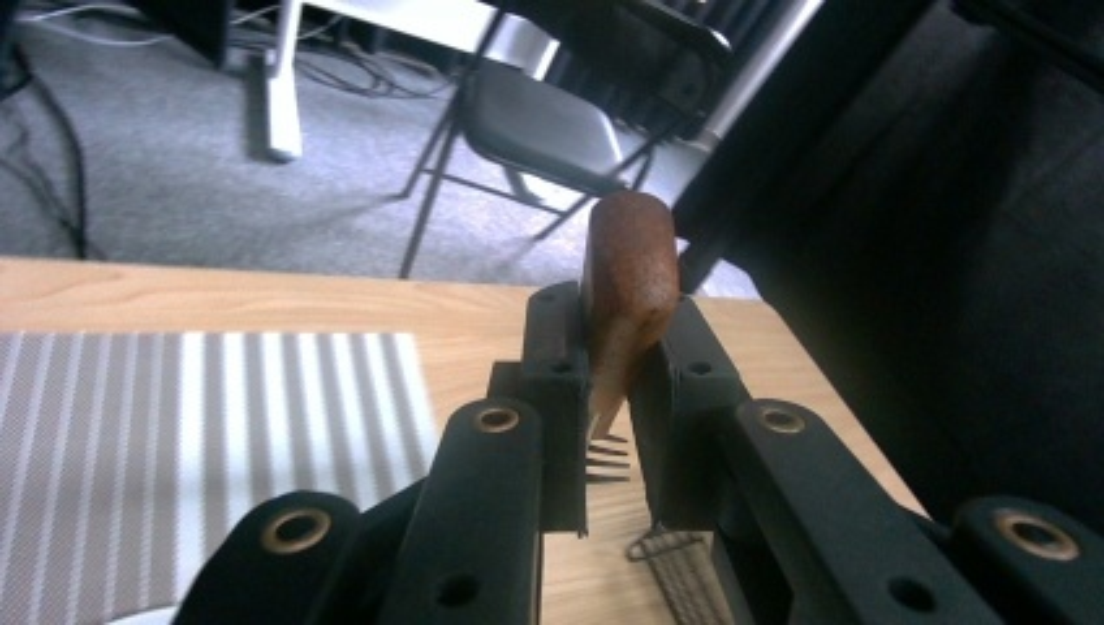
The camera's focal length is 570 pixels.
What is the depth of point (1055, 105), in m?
1.173
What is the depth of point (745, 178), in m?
1.540
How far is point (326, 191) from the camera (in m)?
1.440
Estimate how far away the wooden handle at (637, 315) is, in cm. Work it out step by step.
Actual span ≈ 1.2 cm
Edges: (587, 315), (670, 315)
Apparent span = 670 - 587 = 83 px
Depth = focal length · actual span / apparent span = 570 · 1.2 / 83 = 8.2 cm
